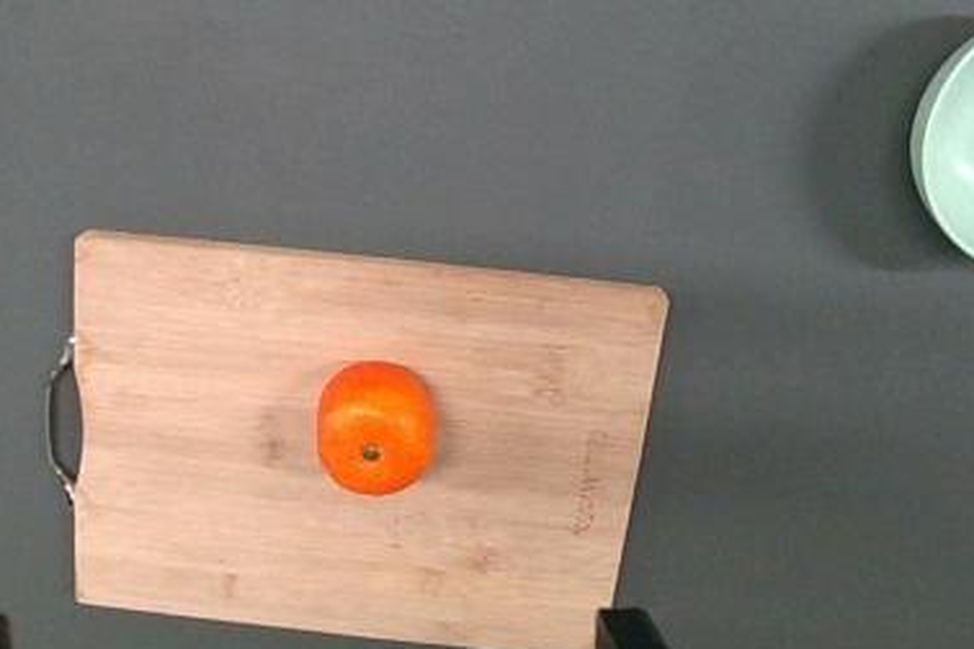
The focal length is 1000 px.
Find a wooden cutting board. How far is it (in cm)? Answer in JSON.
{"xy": [212, 513], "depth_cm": 60.3}
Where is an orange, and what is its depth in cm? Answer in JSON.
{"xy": [377, 415], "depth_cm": 51.9}
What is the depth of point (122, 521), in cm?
60.9
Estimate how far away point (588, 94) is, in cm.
53.1
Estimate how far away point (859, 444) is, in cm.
57.8
